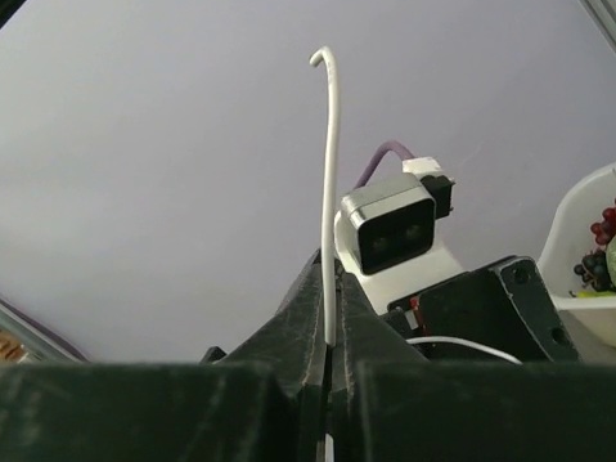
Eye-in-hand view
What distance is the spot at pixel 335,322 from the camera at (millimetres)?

Roughly 101 millimetres

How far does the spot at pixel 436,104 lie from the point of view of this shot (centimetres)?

Roughly 80 centimetres

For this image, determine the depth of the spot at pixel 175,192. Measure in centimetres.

Roughly 81 centimetres

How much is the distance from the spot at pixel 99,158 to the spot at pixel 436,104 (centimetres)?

Roughly 53 centimetres

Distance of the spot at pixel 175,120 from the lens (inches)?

Roughly 30 inches

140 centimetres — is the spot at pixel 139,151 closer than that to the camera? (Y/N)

Y

